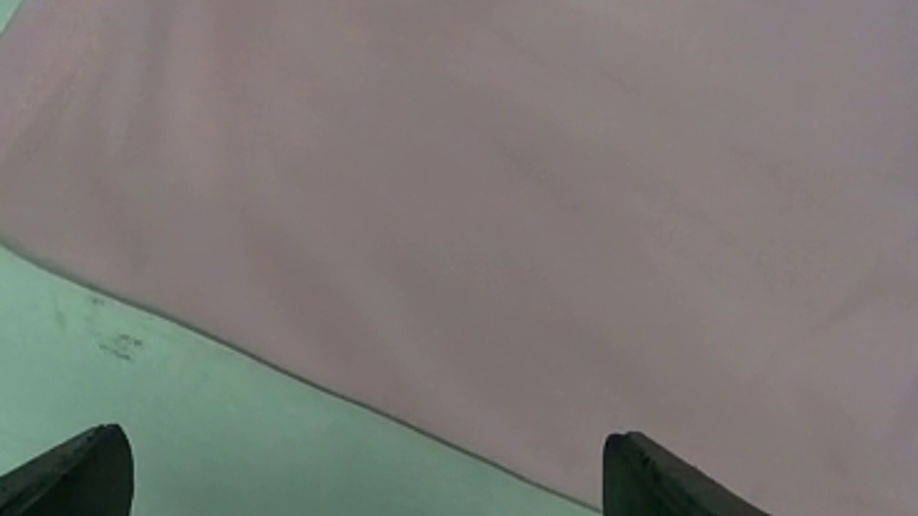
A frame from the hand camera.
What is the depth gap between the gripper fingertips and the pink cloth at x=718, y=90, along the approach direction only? roughly 0.144 m
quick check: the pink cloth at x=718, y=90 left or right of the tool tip right
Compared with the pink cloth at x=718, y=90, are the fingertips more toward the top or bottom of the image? bottom
